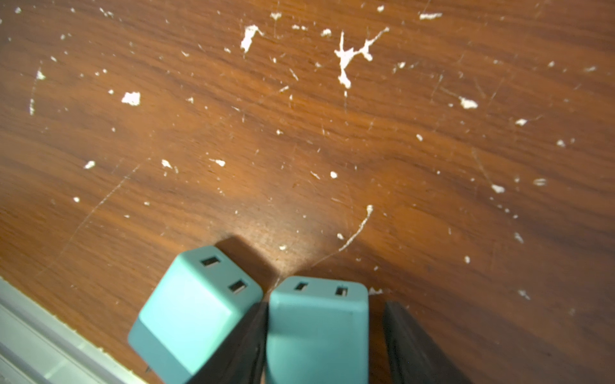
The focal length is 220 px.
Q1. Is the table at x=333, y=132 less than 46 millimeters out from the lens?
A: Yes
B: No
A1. B

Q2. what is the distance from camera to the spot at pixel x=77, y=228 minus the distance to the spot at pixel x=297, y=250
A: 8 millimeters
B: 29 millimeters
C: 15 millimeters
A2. B

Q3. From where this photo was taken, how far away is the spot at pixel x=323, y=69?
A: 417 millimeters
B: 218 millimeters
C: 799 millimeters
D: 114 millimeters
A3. D

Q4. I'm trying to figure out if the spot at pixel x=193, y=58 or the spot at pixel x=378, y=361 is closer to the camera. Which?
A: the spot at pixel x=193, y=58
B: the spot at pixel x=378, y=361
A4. B

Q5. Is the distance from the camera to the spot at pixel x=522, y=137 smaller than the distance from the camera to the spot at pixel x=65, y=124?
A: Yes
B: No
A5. A

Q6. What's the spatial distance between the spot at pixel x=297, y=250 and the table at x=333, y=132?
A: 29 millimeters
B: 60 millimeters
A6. B

